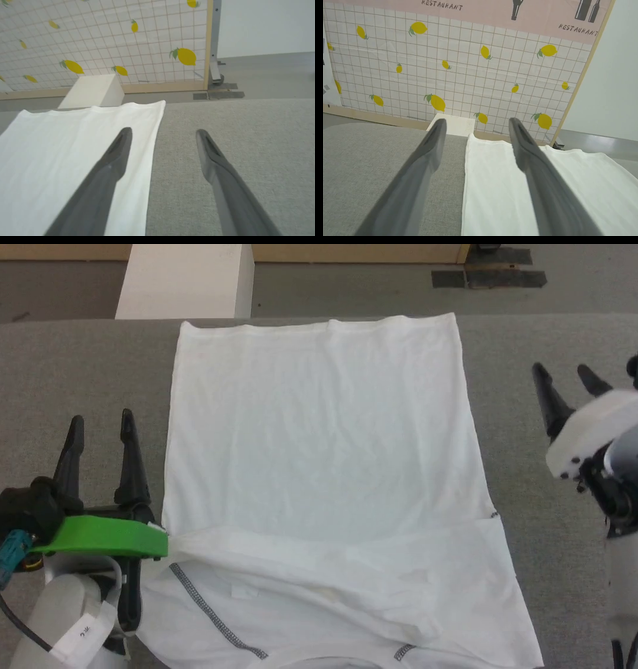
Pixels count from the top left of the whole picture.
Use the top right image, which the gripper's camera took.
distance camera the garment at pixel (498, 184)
Around 10.8 in.
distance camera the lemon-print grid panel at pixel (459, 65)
Around 30.7 in.
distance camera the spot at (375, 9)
Around 25.9 in.
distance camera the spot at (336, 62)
Around 30.6 in.
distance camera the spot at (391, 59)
Around 30.2 in.
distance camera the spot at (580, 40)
Around 28.2 in.
